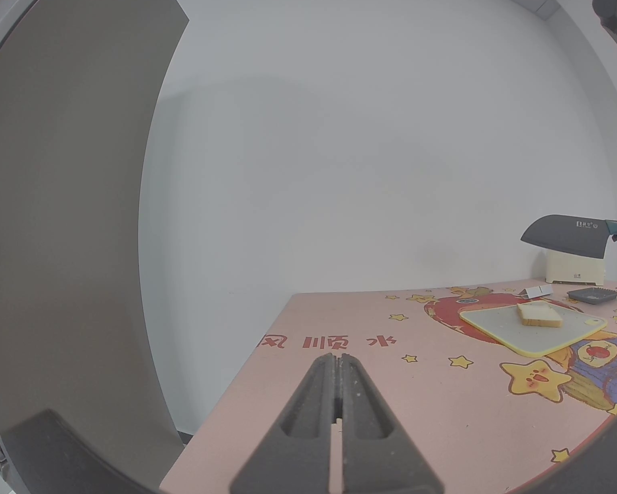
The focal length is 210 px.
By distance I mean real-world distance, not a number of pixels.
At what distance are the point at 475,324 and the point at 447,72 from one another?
94.3 centimetres

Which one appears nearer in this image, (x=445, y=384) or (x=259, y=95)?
(x=445, y=384)

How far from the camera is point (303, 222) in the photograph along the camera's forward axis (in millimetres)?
634

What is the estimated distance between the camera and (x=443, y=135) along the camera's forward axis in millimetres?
596

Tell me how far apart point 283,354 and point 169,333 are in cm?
65.0

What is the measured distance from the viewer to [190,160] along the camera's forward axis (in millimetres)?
664

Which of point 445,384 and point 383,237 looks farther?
point 383,237

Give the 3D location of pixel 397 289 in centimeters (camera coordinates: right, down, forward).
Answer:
(27.2, 13.1, 61.0)

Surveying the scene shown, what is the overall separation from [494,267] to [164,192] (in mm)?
1209

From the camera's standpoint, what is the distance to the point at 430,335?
0.28 meters

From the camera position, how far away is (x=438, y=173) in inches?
23.63

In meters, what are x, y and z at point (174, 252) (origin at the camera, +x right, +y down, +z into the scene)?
(-0.458, 0.017, 0.666)

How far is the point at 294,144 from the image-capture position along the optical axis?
638 millimetres

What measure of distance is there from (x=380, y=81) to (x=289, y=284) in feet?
2.53

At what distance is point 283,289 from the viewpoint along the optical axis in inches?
25.07

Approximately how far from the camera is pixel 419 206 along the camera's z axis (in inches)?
23.86

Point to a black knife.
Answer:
[570, 235]

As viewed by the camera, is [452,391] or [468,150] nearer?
[452,391]
